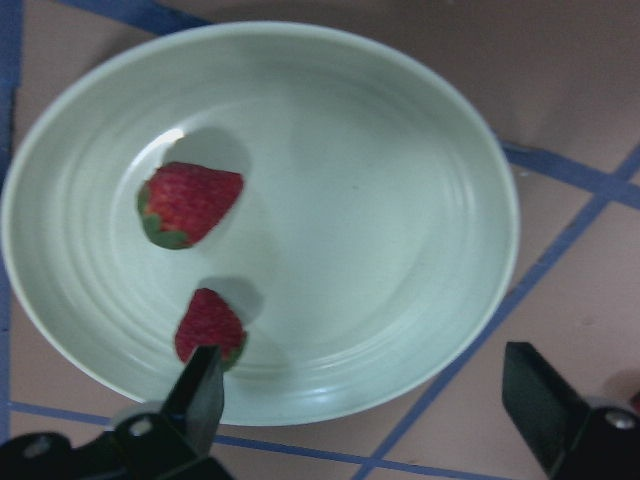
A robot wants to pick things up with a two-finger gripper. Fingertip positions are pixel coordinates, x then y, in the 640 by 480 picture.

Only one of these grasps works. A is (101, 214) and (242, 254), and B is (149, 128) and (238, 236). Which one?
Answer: B

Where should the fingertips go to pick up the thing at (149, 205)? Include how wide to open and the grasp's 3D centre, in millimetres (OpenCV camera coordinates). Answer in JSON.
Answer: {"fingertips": [[111, 167], [259, 217]], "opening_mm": 55, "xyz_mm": [-52, -17, 174]}

